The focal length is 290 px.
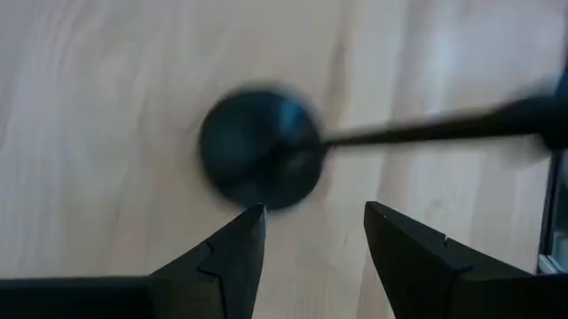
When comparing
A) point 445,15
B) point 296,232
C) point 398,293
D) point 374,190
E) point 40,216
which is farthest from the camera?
point 445,15

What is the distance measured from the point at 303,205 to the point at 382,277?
83mm

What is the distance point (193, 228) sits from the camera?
147mm

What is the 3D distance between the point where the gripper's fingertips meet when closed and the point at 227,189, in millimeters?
58

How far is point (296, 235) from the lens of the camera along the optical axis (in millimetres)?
170

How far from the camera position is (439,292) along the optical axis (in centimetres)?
6.3

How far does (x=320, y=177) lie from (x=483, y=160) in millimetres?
154

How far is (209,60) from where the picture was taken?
150 millimetres

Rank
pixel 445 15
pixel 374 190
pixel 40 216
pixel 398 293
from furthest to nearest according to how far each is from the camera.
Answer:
pixel 445 15, pixel 374 190, pixel 40 216, pixel 398 293

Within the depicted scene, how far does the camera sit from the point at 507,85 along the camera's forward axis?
0.247 meters

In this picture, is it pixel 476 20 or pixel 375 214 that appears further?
pixel 476 20

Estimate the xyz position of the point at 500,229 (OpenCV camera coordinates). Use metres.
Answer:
(0.184, 0.057, 0.244)

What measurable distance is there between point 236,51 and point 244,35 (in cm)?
1.1

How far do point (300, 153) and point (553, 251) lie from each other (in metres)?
0.277

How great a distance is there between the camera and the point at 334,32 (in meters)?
0.180

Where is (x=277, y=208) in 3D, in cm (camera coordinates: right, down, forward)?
(-0.5, 2.6, 16.1)

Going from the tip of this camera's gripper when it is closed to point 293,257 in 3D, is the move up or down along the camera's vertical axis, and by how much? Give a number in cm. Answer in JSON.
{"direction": "down", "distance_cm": 3.7}

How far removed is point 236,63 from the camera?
6.13 inches

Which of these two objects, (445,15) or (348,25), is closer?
(348,25)

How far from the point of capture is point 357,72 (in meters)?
0.186

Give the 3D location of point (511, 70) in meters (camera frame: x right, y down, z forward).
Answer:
(0.198, -0.081, 0.250)

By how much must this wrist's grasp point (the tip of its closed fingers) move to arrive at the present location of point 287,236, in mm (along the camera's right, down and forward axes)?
(-9, 24, 58)

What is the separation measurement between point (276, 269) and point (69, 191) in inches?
4.32

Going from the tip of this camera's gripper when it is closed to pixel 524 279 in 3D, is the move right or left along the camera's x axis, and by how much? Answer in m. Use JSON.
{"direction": "right", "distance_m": 0.026}

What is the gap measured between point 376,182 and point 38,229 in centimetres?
18.2

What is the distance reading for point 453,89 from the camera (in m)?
0.221

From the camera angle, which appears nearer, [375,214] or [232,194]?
[375,214]
